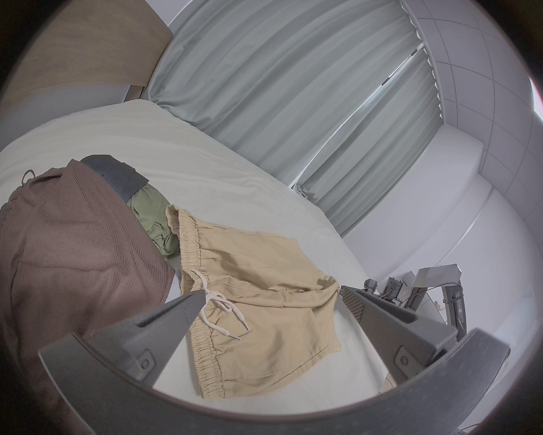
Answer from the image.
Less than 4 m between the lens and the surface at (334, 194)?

yes

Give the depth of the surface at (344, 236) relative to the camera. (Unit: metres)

2.17 m

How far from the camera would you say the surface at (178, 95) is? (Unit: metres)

0.68 m

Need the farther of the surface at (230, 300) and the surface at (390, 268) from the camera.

the surface at (390, 268)

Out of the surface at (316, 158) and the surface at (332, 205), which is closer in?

the surface at (316, 158)

